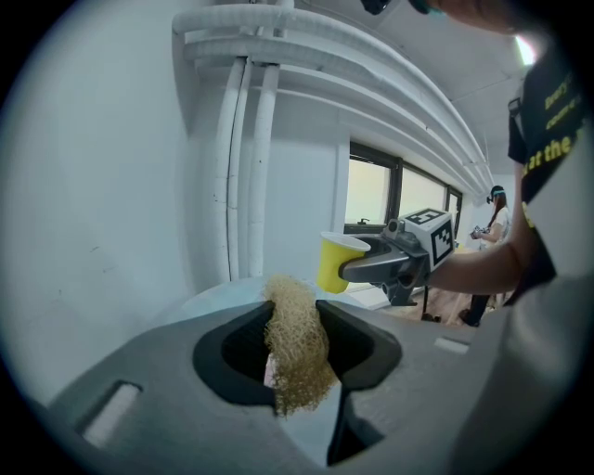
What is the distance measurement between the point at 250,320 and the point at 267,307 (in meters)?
0.019

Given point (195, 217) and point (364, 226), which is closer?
point (195, 217)

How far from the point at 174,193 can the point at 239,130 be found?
0.511 meters

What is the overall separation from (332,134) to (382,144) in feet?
2.244

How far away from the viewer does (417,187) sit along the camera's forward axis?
5.354 feet

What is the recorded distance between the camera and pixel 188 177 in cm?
74.2

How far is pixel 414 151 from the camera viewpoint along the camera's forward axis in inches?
44.38

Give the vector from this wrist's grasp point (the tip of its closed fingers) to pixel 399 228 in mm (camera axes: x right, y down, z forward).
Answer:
(159, -62, 83)

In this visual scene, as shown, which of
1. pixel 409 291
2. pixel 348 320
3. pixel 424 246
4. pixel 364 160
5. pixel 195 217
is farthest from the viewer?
pixel 364 160

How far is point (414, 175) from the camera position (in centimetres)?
157.8

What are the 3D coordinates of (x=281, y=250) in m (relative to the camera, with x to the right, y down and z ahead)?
(-0.096, 0.122, 1.018)

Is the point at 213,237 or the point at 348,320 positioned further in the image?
the point at 213,237

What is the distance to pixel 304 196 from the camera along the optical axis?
97.1 centimetres

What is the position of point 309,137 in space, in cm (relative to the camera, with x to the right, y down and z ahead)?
(10.5, -69.1, 88.1)

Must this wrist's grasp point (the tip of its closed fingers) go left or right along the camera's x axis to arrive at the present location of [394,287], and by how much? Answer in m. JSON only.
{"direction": "right", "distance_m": 0.144}

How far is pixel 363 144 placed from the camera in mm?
1247

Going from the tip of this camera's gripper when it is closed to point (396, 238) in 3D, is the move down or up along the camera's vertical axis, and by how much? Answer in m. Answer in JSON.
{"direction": "up", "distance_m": 0.046}

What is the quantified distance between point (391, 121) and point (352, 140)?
0.456 metres

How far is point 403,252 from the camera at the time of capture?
6.34 inches

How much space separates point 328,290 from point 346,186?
1.015m

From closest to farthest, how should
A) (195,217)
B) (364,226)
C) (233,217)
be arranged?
(233,217), (195,217), (364,226)

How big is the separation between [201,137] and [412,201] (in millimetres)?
2499

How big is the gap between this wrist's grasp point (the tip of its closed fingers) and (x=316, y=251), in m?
1.003

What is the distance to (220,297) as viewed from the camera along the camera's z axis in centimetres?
54.4

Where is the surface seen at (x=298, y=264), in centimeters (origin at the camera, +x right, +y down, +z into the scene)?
(2.8, 24.0, 108.1)

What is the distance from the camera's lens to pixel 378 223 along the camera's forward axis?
5.233 ft
